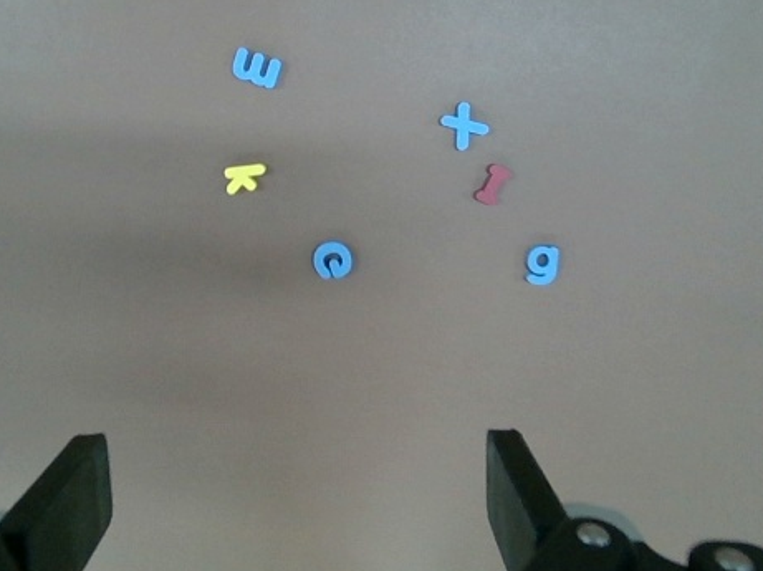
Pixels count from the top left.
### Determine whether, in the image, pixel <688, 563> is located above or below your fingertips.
below

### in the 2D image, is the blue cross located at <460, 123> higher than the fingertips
yes

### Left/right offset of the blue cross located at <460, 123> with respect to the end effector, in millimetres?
107 right

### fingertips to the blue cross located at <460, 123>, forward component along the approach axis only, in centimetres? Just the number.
34.8

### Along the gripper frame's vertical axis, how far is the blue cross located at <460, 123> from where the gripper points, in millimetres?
86 up

